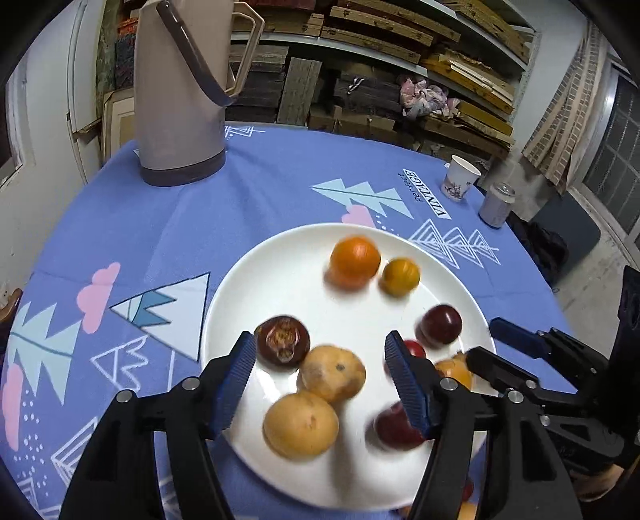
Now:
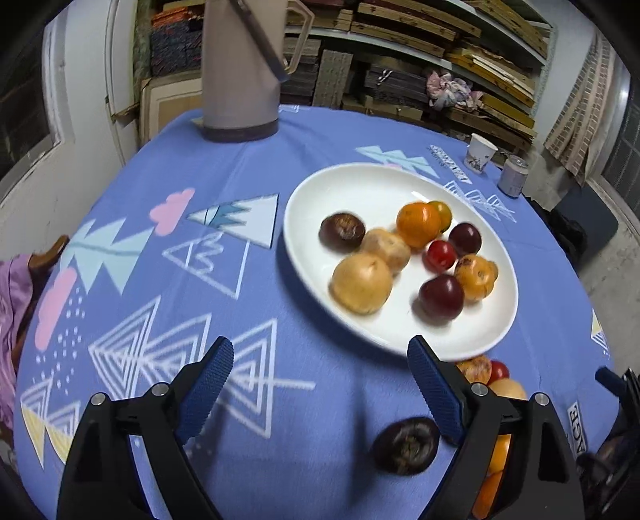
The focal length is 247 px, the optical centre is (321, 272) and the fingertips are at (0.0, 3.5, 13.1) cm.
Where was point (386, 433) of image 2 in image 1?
out of view
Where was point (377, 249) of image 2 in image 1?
[320, 387]
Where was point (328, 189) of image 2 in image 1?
[267, 269]
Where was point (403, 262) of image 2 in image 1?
[354, 391]
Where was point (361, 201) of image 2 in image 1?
[311, 279]
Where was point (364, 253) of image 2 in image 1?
[302, 394]
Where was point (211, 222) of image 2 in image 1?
[134, 319]
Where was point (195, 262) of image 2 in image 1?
[121, 376]
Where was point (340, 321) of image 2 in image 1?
[272, 485]
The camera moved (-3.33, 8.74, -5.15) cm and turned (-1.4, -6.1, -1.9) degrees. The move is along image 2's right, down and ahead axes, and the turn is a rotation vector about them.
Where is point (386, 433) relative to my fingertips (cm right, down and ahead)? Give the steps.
Same point in image 1: out of view, so can't triangulate
Estimated depth ≈ 13.1 cm
Right of the camera ≈ 4.2 cm
Down from the camera ≈ 10.5 cm
Offset = (right, down, depth) - fingertips = (4.2, 10.5, 13.1) - (0.0, 3.5, 13.1) = (4.2, 7.0, 0.0) cm
Between the fingers? no
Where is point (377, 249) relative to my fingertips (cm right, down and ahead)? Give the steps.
Same point in image 1: (320, 387)
Lens distortion: small
With the camera's turn undone = (320, 387) rotated by (1.4, 6.1, 1.9) degrees = (343, 381)
Shift in y = 381 - 249 = 132 px
Pixels from centre = 381 - 272 = 109 px
Depth = (focal length · move down - pixels from centre · move ahead) / shift = (247 · 8.74 - 109 · (-5.15)) / 132 = (2158.78 - (-561.35)) / 132 = 2720.13 / 132 = 20.6 cm
Right of the camera = (x - centre x) · depth / focal length = (377 - 321) · 20.6 / 247 = 4.7 cm
Down from the camera = (y - centre y) · depth / focal length = (249 - 272) · 20.6 / 247 = -1.9 cm
Offset = (right, down, depth) - fingertips = (4.7, -1.9, 20.6) - (0.0, 3.5, 13.1) = (4.7, -5.4, 7.5) cm
Between the fingers? no
